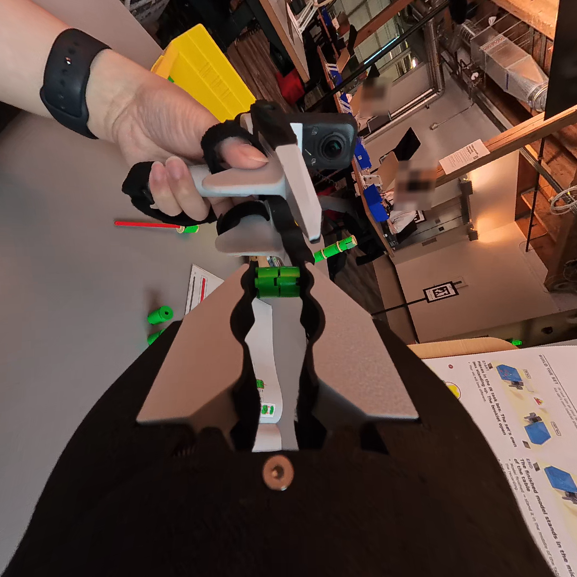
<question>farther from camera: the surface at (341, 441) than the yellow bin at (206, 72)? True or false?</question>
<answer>false</answer>
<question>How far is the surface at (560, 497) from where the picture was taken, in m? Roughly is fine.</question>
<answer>0.33 metres</answer>
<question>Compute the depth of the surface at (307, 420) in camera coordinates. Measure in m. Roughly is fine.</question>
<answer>0.42 metres</answer>
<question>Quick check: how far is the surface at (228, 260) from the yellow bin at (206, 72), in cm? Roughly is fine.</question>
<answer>33 centimetres</answer>
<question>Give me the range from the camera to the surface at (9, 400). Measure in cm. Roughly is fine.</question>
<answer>18 centimetres</answer>
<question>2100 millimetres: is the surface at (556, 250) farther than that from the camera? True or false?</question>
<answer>true</answer>
